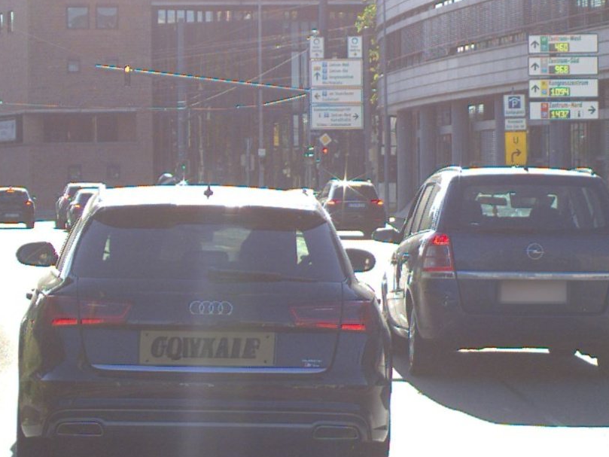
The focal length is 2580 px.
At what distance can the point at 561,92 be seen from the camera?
66014mm

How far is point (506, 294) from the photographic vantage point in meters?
19.0

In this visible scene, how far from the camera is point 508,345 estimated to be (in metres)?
19.0

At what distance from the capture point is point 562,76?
66.0 metres

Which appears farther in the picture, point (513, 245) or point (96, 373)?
point (513, 245)

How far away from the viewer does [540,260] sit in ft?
62.1

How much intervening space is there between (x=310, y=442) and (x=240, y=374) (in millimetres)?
443

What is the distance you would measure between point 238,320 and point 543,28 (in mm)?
68410

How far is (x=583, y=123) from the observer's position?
66053mm

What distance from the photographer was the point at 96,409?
1159 cm

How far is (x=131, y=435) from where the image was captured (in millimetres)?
11582

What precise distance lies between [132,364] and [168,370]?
1.15ft

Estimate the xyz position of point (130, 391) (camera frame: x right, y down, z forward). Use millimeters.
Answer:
(-782, 726, 11612)

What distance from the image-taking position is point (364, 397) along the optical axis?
37.6 feet

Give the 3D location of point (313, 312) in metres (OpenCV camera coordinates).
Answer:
(0.04, 0.38, 11.74)

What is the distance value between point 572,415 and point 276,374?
20.5 ft

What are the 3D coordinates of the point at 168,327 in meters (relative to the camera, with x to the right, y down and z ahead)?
(-0.61, 0.45, 11.61)

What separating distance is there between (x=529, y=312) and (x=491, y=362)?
1072 mm

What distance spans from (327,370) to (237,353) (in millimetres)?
423
